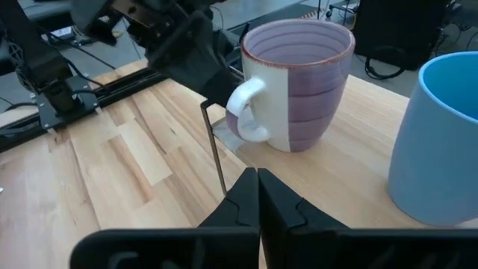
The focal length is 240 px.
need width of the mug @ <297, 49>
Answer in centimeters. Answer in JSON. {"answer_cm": 8.2}
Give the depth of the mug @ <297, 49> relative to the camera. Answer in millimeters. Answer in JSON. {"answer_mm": 224}
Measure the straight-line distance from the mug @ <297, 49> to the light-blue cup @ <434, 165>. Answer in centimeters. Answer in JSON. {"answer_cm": 14.3}
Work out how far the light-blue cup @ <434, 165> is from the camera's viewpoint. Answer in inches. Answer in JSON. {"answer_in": 5.3}
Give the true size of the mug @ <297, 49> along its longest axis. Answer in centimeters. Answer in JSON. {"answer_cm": 11.8}
